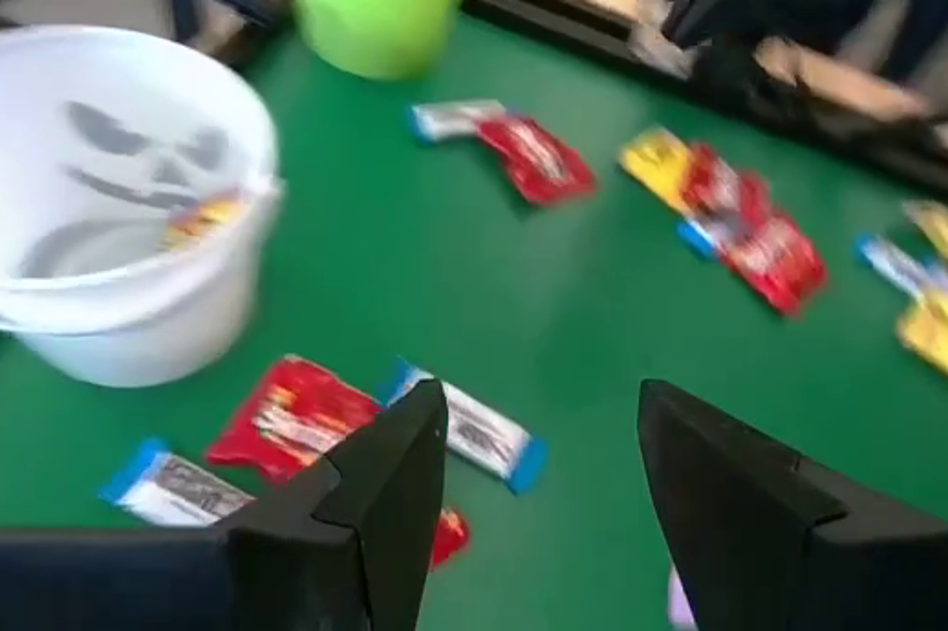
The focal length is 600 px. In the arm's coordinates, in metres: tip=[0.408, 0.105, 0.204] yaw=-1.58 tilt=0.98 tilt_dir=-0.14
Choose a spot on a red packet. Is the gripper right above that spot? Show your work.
Red packet: at (551, 174)
Where the gripper would land: (434, 604)
Error right in the picture: about 0.068 m
Error up in the picture: about 0.292 m
Picture right, in the arm's axes = (cos(yaw), sin(yaw)) = (cos(-1.58), sin(-1.58)) = (-0.009, -1.000)
Picture up, in the arm's axes = (-sin(yaw), cos(yaw)) = (1.000, -0.009)
Move = error right * picture right + error up * picture up = 0.068 * (-0.009, -1.000) + 0.292 * (1.000, -0.009) = (0.291, -0.071) m
Goal = tip + move = (0.408, 0.105) + (0.291, -0.071) = (0.699, 0.034) m
Distance to move = sqrt(0.291^2 + (-0.071)^2) = 0.300 m
Lined up (within 0.02 m)? 0.300 >= 0.02, so no
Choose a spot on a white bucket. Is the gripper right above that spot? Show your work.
White bucket: at (83, 127)
Where the gripper would land: (434, 604)
Error right in the picture: about -0.200 m
Error up in the picture: about 0.200 m
Picture right, in the arm's axes = (cos(yaw), sin(yaw)) = (cos(-1.58), sin(-1.58)) = (-0.009, -1.000)
Picture up, in the arm's axes = (-sin(yaw), cos(yaw)) = (1.000, -0.009)
Move = error right * picture right + error up * picture up = -0.200 * (-0.009, -1.000) + 0.200 * (1.000, -0.009) = (0.202, 0.198) m
Goal = tip + move = (0.408, 0.105) + (0.202, 0.198) = (0.610, 0.303) m
Distance to move = sqrt(0.202^2 + 0.198^2) = 0.283 m
Lined up (within 0.02 m)? 0.283 >= 0.02, so no
